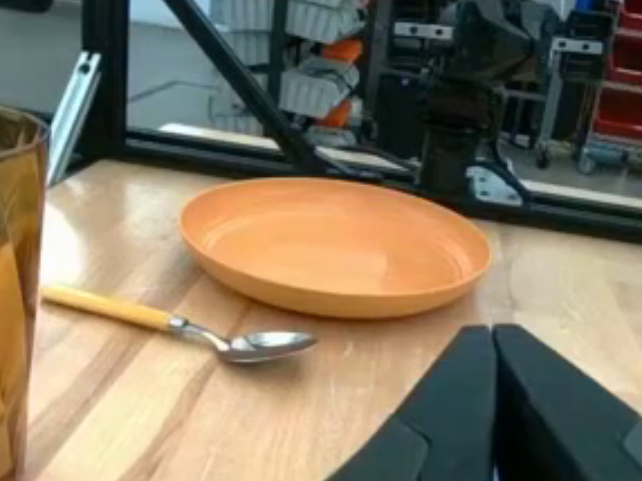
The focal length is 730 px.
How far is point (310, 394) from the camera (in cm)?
40.6
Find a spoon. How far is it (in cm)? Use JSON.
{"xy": [261, 347], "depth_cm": 41.7}
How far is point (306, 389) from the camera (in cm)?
40.7
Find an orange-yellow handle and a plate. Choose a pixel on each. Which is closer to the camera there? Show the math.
Orange-yellow handle: at (66, 295), depth ≈ 45.4 cm
Plate: at (335, 248), depth ≈ 60.5 cm
Depths: 45.4 < 60.5
Closer: orange-yellow handle
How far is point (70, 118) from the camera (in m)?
0.667
